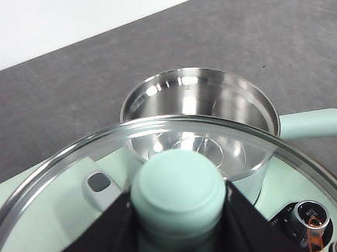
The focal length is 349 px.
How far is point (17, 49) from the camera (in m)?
0.623
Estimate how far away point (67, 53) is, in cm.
66.2
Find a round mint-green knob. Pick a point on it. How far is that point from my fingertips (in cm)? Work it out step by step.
Where the fingertips would meet: pixel (182, 195), depth ≈ 12.3 cm
Round mint-green knob: pixel (177, 192), depth ≈ 10.3 cm
Ahead = object depth - fingertip depth = 10.3 - 12.3 = -2.0 cm
Right of the fingertips ≈ -0.1 cm
Down from the fingertips ≈ -0.6 cm
Straight-line distance = √(ahead² + right² + down²) = √((-2.0)² + (-0.1)² + (-0.6)²) = 2.1 cm
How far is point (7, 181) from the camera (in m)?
0.354
